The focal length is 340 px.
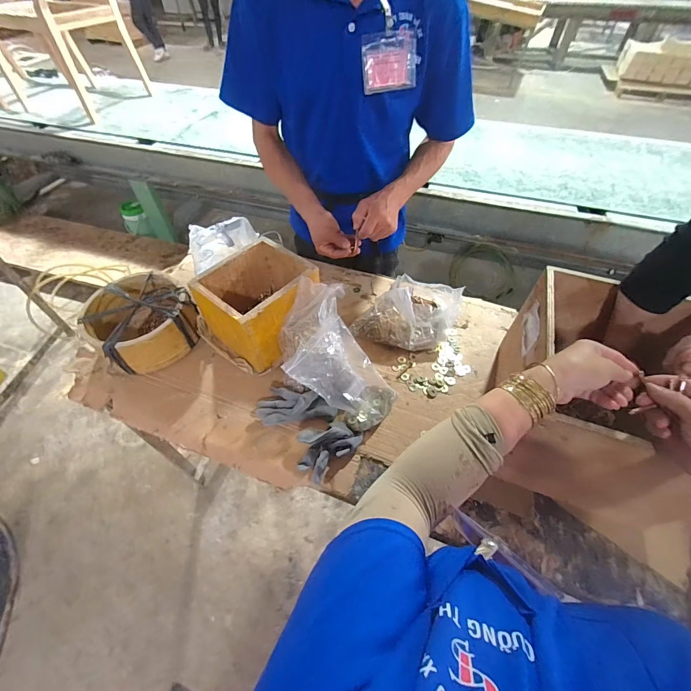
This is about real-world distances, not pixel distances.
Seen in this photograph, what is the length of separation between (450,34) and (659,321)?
676 mm

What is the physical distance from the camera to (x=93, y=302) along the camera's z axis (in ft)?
2.568

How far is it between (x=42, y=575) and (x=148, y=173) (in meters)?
2.027

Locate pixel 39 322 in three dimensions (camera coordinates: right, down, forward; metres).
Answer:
(-1.595, -0.118, 1.759)

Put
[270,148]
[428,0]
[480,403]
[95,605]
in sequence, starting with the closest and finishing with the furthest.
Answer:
[480,403] → [428,0] → [270,148] → [95,605]

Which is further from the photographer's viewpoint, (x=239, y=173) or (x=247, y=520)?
(x=239, y=173)

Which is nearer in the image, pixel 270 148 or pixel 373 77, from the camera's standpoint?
pixel 373 77

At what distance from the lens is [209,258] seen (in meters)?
0.839

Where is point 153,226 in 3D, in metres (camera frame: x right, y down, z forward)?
(-1.301, -0.802, 2.283)

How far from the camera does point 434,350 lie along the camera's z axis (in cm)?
80.7

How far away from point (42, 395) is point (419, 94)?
7.040 feet

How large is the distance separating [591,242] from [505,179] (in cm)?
48.6

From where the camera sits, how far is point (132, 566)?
1.240 meters

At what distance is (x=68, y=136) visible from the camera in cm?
197.6

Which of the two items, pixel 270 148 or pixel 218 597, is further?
pixel 218 597

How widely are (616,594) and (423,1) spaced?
1.056 m

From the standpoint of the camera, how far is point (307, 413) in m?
0.684

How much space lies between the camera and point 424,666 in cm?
16.9

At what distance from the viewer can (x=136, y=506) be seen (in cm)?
136.0

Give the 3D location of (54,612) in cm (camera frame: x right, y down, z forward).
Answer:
(-105.1, 96.5, 121.8)

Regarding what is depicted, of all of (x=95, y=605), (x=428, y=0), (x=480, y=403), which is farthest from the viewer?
(x=95, y=605)

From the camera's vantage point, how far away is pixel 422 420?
70.2 cm

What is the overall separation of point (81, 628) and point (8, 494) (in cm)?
62.5
